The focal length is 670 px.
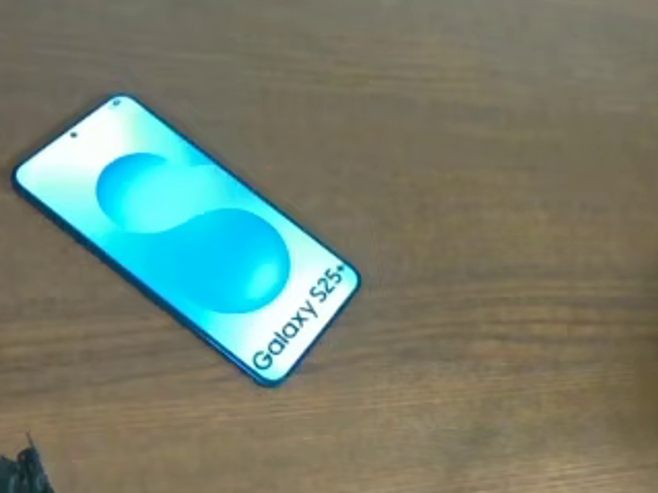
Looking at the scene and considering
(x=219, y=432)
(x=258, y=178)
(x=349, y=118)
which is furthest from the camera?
(x=349, y=118)

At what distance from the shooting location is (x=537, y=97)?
0.444 m

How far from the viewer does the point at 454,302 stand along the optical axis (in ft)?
1.147

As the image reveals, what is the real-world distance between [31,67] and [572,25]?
1.202 ft

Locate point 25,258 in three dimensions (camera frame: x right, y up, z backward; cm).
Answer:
(-13.4, -0.6, -30.6)

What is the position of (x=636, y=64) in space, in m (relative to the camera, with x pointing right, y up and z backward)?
(0.230, 0.135, -0.490)

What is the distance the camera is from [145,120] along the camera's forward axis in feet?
1.140

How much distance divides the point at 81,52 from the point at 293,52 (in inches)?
4.66

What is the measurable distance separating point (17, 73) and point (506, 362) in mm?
290

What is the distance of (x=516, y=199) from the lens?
0.395 metres

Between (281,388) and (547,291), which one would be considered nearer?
(281,388)

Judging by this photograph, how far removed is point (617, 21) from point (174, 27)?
1.104ft

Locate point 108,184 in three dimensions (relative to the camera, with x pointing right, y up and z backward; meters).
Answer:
(-0.104, 0.029, -0.327)

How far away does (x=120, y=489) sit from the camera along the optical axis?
0.879ft

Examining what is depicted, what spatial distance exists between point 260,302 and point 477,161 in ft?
0.552

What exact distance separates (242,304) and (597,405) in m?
0.191

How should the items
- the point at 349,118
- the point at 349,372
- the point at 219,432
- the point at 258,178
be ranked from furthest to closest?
the point at 349,118 → the point at 258,178 → the point at 349,372 → the point at 219,432

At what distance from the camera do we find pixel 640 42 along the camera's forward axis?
0.506 m

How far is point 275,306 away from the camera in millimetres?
316

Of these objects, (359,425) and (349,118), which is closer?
(359,425)

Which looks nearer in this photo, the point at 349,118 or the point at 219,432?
the point at 219,432

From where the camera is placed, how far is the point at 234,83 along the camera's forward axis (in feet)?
1.263

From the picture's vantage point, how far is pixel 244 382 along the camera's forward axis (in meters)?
0.302
